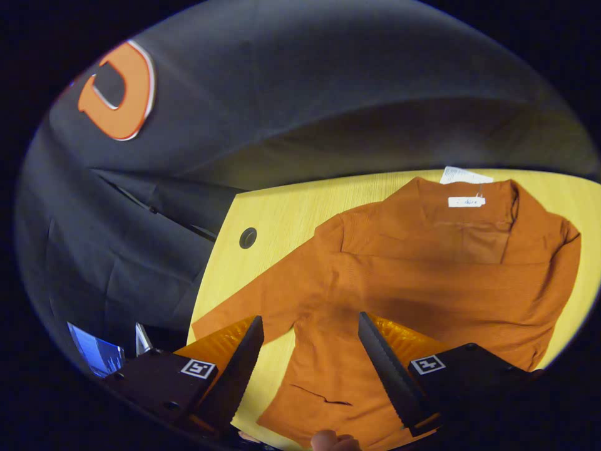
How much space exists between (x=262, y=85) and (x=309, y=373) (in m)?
0.399

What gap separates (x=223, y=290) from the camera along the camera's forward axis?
406 mm

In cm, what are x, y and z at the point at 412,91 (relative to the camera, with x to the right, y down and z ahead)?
(9.8, -13.9, 12.1)

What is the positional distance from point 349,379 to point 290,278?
0.664 ft

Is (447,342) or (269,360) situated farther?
(269,360)

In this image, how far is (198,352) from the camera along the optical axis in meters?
0.079

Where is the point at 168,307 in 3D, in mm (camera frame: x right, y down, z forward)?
(-684, 463, 782)

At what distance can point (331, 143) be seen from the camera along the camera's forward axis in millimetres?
243

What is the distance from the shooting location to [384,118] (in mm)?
174

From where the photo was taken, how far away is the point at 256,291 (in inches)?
13.59

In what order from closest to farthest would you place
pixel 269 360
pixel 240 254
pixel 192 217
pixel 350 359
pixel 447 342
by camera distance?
pixel 447 342 < pixel 350 359 < pixel 269 360 < pixel 240 254 < pixel 192 217

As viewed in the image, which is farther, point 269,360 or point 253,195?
point 253,195

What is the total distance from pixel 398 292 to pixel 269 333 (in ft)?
0.710

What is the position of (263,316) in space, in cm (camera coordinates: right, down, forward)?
(-6.4, 17.4, 30.8)

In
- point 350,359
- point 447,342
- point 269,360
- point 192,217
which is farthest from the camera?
point 192,217

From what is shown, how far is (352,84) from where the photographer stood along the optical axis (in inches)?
5.26

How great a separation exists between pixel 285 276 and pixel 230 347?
0.235m

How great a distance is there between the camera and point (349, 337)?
215 millimetres

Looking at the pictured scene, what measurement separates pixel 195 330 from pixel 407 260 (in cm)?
51.6

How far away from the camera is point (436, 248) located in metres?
0.208

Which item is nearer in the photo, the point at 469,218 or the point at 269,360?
the point at 469,218

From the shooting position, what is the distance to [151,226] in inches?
22.28

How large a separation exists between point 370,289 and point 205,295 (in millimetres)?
402
